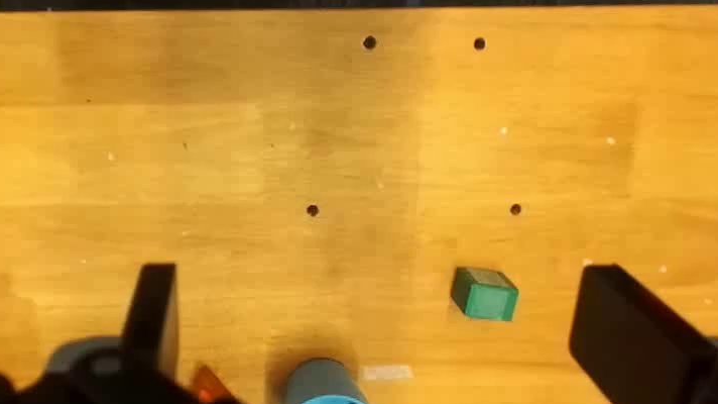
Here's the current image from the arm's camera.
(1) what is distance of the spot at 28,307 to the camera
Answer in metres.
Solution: About 0.576 metres.
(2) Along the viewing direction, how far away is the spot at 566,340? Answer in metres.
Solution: About 0.639 metres.
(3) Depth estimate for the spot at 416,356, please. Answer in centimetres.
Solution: About 62.6 centimetres.
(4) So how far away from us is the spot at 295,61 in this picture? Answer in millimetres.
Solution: About 561 millimetres.
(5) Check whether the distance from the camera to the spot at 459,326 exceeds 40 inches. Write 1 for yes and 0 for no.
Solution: 0
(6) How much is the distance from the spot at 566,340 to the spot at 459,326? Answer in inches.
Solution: About 3.5 inches.
